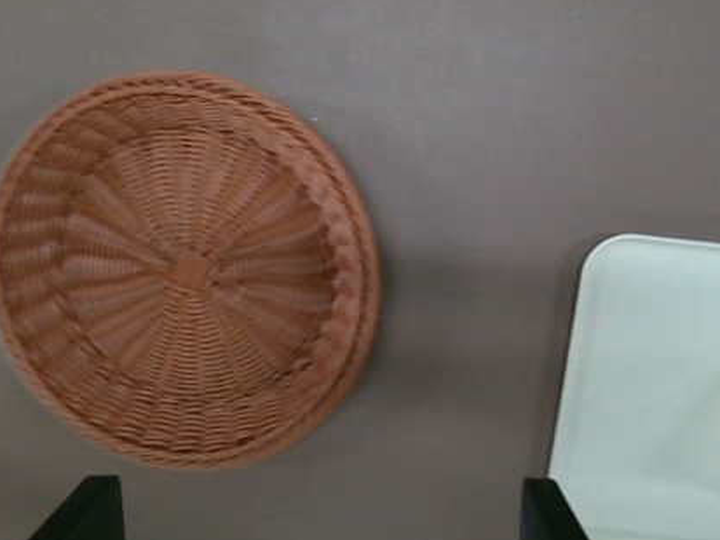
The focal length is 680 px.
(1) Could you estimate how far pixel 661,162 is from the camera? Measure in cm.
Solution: about 49.5 centimetres
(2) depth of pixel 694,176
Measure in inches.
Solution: about 19.5 inches
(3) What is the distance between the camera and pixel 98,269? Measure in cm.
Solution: about 53.9 centimetres
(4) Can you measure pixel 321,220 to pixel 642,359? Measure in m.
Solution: about 0.272 metres
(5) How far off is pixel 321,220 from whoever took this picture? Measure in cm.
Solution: about 51.2 centimetres
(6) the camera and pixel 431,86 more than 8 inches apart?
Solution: yep
